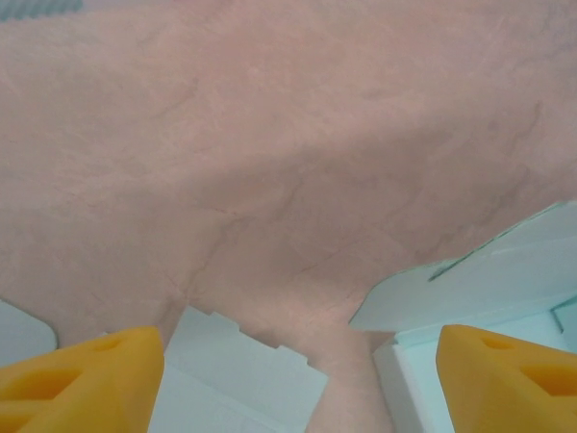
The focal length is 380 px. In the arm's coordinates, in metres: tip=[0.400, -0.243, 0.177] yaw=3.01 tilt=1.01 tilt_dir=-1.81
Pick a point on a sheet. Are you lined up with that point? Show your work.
Sheet: at (236, 376)
Spot straight below the gripper: (258, 396)
Gap right in the image ≈ -0.013 m
Gap up in the image ≈ 0.010 m
Image right, in the arm's axes = (cos(yaw), sin(yaw)) = (cos(3.01), sin(3.01)) = (-0.991, 0.131)
Image up, in the arm's axes = (-sin(yaw), cos(yaw)) = (-0.131, -0.991)
Move = gap right * image right + gap up * image up = -0.013 * (-0.991, 0.131) + 0.010 * (-0.131, -0.991) = (0.012, -0.012) m
Goal = tip + move = (0.400, -0.243) + (0.012, -0.012) = (0.412, -0.255) m
Distance to move = sqrt(0.012^2 + (-0.012)^2) = 0.017 m
Lined up (within 0.02 m)? 0.017 < 0.02, so yes
